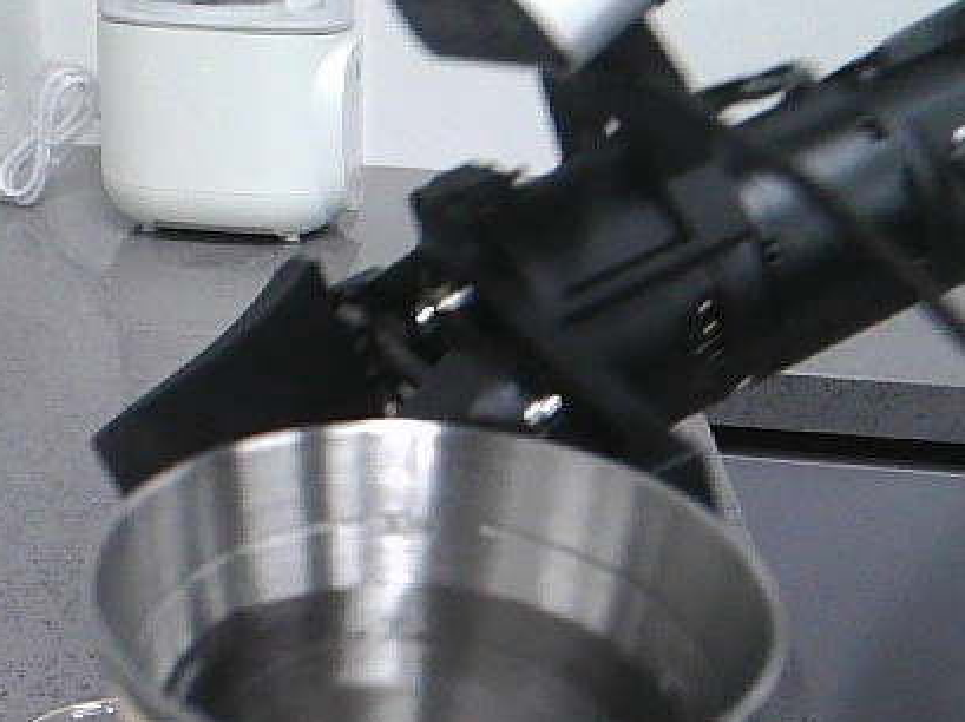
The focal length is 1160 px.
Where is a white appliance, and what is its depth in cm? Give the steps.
Pixel: (227, 112)
Edge pixels: (100, 109), (362, 109)
Size in the image = 362 - 100 = 262 px
Real size ≈ 19.6 cm
Distance = focal length * real size / size in the image = 1160 * 19.6 / 262 = 86.8 cm
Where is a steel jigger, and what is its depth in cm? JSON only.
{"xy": [437, 617], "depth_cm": 11.2}
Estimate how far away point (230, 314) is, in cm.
75.3
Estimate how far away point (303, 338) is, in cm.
27.7
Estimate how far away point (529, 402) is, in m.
0.195
